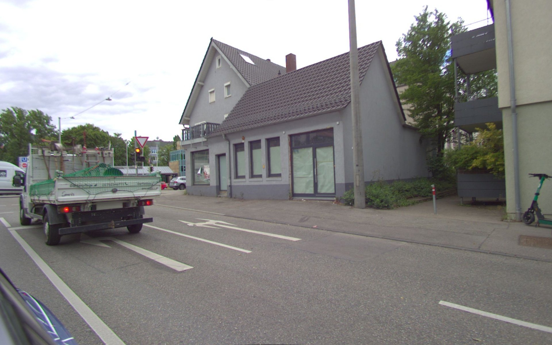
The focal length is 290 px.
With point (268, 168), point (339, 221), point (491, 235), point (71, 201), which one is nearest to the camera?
point (71, 201)

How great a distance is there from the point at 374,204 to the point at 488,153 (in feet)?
17.4

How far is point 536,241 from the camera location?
19.4 feet

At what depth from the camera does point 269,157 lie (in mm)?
13995

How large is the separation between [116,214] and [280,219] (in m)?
4.82

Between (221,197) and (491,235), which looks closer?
(491,235)

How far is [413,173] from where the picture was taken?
1720cm

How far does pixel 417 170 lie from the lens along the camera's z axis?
17659 mm

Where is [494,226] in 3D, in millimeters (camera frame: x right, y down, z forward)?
(5588, 1350, 7211)

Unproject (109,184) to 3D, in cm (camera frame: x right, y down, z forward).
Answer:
(-350, 27, 618)

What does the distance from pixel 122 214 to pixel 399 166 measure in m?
13.6

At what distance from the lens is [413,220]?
8414 millimetres

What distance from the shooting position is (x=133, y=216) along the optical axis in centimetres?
681

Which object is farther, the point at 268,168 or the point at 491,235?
the point at 268,168

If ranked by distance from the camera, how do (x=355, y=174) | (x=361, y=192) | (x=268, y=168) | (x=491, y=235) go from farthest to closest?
1. (x=268, y=168)
2. (x=355, y=174)
3. (x=361, y=192)
4. (x=491, y=235)

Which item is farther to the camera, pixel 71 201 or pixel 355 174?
pixel 355 174

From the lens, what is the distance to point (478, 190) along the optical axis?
1189cm

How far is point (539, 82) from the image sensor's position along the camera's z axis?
7.25 metres

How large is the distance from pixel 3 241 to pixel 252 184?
948 centimetres

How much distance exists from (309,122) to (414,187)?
687cm

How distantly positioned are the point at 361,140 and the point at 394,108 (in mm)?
6264

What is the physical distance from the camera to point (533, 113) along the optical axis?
24.2ft

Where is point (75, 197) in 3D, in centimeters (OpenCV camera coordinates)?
(-389, 51, 570)
